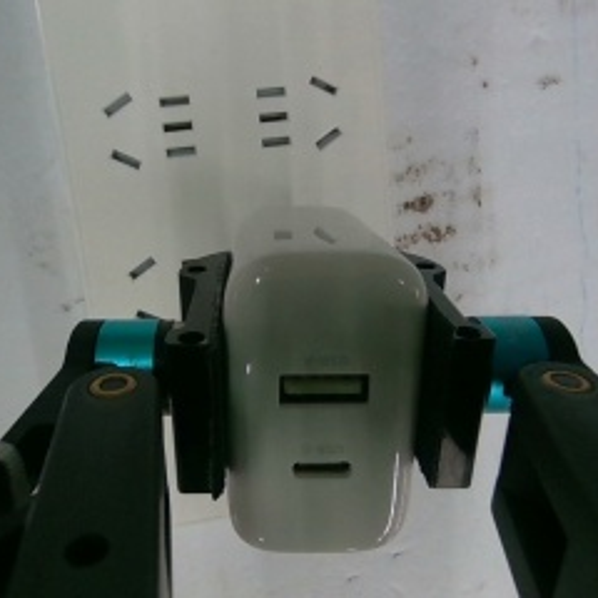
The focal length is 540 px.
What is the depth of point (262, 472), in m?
0.092
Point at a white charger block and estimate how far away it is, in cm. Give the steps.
Pixel: (325, 292)
Edge pixels: (230, 378), (417, 378)
Span in the image = 417 - 230 = 187 px
Physical span: about 3.1 cm
Depth = focal length * physical span / span in the image = 540 * 3.1 / 187 = 9.0 cm
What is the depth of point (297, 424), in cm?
8.9
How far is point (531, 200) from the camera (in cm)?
18.7
